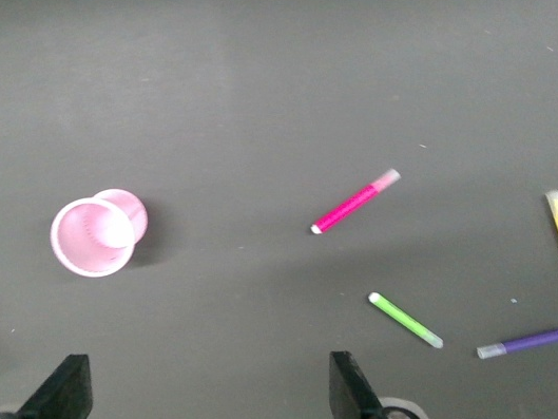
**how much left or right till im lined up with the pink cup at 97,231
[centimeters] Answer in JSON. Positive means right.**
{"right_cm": -17.7}

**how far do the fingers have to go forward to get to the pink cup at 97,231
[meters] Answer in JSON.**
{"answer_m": 0.382}

